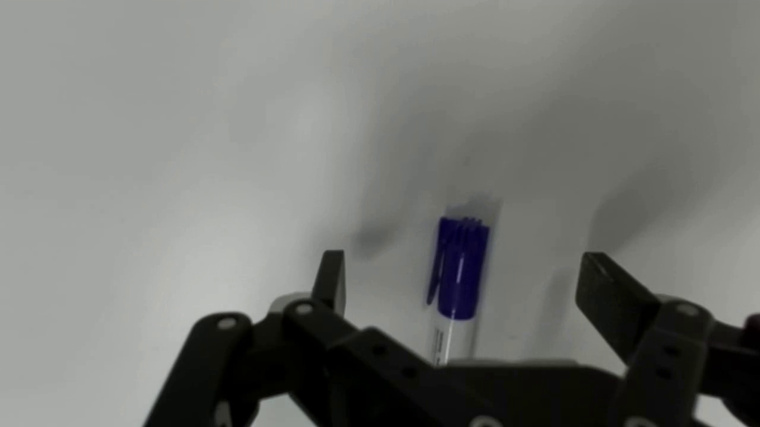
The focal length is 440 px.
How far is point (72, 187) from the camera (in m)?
0.176
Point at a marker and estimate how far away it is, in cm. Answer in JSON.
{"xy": [463, 233], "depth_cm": 16.3}
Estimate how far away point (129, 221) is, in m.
0.180
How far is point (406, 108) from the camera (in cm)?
16.2
